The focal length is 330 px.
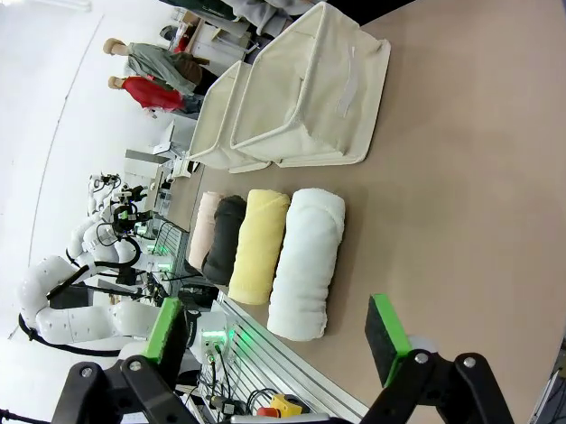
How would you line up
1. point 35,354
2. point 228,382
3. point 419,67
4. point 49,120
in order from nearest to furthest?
point 419,67 < point 228,382 < point 35,354 < point 49,120

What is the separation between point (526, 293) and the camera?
0.228 m

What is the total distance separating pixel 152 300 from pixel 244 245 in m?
2.057

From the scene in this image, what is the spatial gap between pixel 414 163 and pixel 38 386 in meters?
4.423

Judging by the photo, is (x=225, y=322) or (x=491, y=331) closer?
(x=491, y=331)

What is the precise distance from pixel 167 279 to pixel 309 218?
180.9 centimetres

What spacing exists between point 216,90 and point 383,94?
595 mm

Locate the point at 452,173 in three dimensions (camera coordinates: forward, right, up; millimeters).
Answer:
(331, 189, 44)

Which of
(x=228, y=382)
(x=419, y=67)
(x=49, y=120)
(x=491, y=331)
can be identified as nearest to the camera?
(x=491, y=331)

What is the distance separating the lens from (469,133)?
0.318 m

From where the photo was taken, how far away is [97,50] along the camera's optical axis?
161.11 inches

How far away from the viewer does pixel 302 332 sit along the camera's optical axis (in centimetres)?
41.7

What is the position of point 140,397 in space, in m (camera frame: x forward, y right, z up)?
(0.078, -0.041, -0.054)

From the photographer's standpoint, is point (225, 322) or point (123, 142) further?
point (123, 142)

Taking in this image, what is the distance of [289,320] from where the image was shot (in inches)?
16.53

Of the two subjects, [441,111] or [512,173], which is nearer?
[512,173]

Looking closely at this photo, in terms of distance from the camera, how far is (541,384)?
0.613 ft

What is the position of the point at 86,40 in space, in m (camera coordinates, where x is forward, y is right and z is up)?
(3.925, -3.040, 2.686)

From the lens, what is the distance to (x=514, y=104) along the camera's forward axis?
0.270 m

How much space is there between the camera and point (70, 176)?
435.2cm

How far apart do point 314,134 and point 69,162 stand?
5174 mm

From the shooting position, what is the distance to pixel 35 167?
4020mm

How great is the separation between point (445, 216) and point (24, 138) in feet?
18.252
